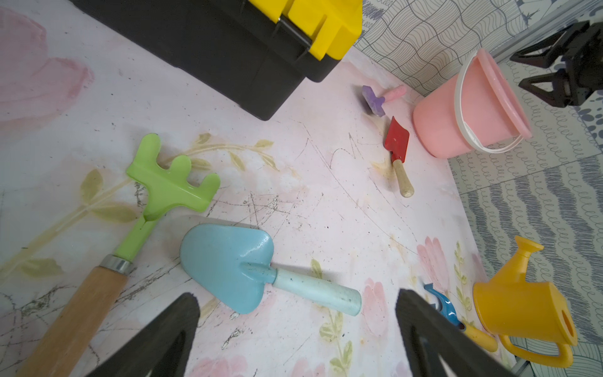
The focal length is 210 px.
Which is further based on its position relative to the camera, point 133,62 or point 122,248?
point 133,62

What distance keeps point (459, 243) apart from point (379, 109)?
0.36 metres

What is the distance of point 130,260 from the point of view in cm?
15.6

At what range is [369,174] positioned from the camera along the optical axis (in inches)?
15.30

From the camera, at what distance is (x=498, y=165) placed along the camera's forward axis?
606 mm

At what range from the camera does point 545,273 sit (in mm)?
508

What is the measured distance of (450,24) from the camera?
1.773 feet

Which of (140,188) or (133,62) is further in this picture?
(133,62)

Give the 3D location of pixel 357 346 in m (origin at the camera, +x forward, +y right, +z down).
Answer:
(0.258, 0.073, 0.187)

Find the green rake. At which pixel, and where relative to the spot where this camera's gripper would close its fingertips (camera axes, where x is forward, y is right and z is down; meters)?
(170, 182), offset (0.096, -0.116, -0.051)

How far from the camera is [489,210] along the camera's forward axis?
0.61 metres

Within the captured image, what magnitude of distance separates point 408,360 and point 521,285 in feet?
1.73

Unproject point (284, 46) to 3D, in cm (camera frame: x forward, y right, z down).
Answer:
(17.7, -1.1, -10.7)

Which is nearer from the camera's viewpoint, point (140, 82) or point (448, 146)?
point (140, 82)

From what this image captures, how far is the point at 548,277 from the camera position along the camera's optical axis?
1.655 feet

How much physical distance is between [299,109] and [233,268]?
9.47 inches

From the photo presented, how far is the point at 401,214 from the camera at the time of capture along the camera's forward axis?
40.8cm

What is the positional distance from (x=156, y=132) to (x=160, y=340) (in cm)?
19.2
